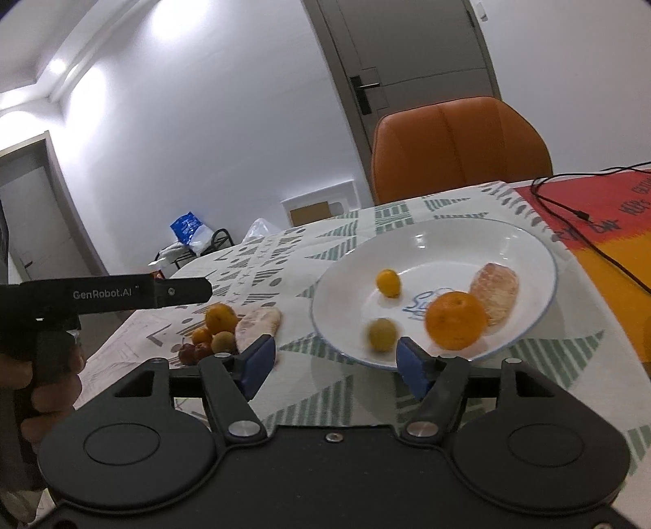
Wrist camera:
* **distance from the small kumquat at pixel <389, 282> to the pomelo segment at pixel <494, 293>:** 10 cm.
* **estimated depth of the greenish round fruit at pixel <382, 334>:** 22 cm.
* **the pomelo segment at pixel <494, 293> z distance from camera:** 21 cm.
